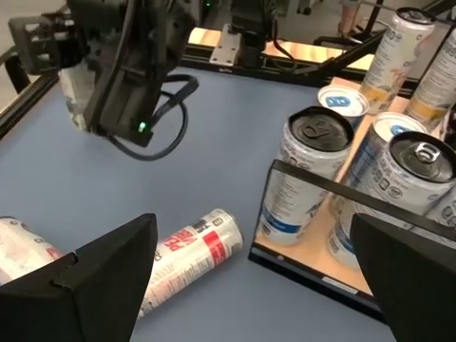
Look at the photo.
> Work out how far left or right the black lid located at (423, 155) is from the claw. (Unit: mm)
144 mm right, roughly.
> Report the depth value at the black lid located at (423, 155). (Unit: mm)
I'd say 239 mm.
